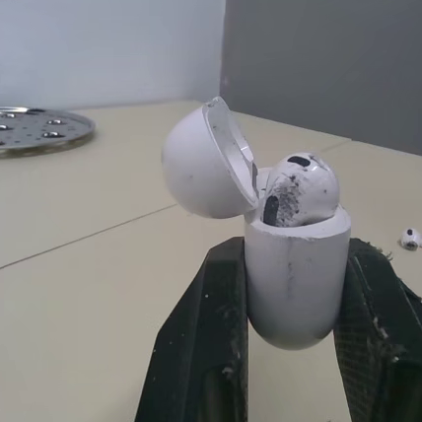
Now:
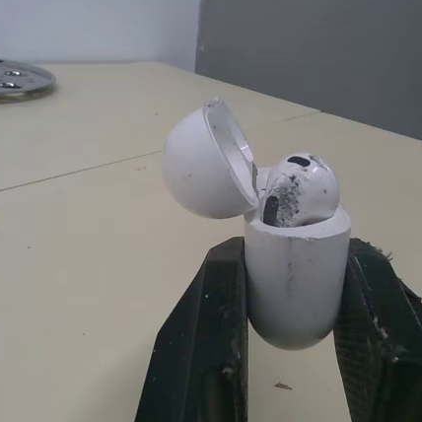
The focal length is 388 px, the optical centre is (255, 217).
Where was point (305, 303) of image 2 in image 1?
moved
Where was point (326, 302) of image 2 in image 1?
on the gripper
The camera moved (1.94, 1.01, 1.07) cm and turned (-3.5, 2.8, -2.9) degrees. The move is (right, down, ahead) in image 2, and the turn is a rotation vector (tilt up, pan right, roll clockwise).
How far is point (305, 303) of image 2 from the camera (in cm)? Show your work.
Match in image 1: it moved, so can't triangulate
Estimated depth ≈ 7.3 cm
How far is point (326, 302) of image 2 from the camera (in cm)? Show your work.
Match in image 1: it moves with the camera, so can't triangulate
Estimated depth ≈ 7.4 cm
